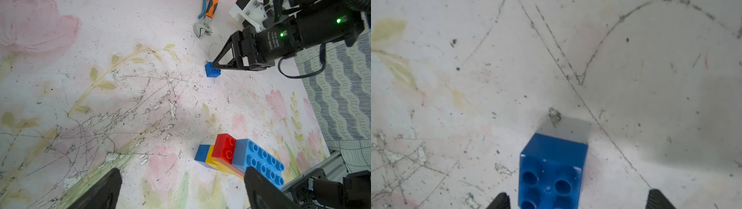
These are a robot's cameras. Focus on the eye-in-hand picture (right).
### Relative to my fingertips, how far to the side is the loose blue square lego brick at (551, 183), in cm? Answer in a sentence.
Laterally, the loose blue square lego brick at (551, 183) lies away from the gripper tips by 1.2 centimeters left.

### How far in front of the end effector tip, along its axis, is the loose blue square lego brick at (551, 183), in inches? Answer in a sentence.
The fingertips would draw level with the loose blue square lego brick at (551, 183) after a forward move of 0.3 inches.

